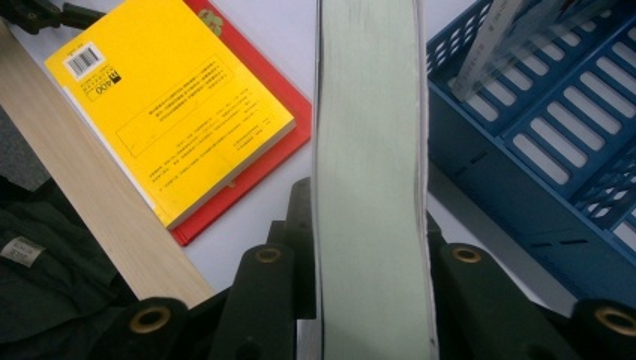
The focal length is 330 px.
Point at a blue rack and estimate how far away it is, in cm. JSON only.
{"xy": [533, 144], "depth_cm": 29.8}
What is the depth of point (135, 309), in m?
0.06
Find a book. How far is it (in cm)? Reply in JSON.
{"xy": [186, 117], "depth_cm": 29.6}
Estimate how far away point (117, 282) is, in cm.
37.0
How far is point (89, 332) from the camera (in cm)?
34.1
